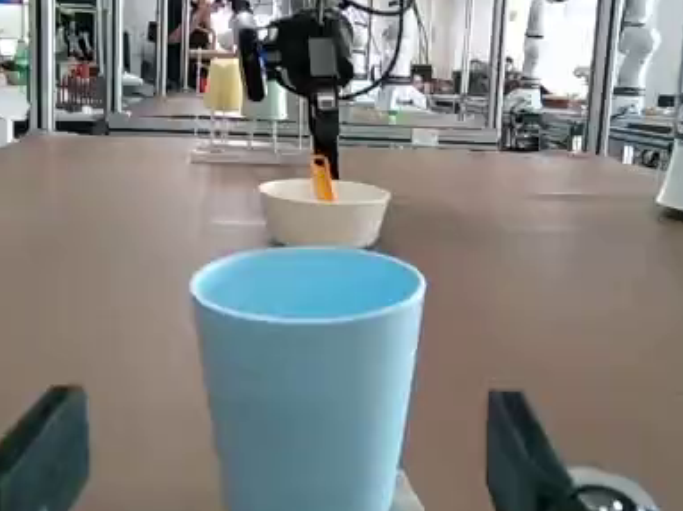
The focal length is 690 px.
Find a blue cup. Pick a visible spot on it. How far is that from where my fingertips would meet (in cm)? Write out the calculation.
Where the fingertips would meet: pixel (291, 397), depth: about 15.6 cm
Blue cup: pixel (307, 328), depth: about 19.2 cm
Ahead = object depth - fingertip depth = 19.2 - 15.6 = 3.6 cm
Right of the fingertips: about 0.3 cm
Down from the fingertips: about -0.8 cm
Total distance = sqrt(ahead^2 + right^2 + down^2) = sqrt(3.6^2 + 0.3^2 + (-0.8)^2) = 3.7 cm
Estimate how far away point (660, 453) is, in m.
0.296
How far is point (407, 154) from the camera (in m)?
1.317
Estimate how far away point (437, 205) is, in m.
0.828
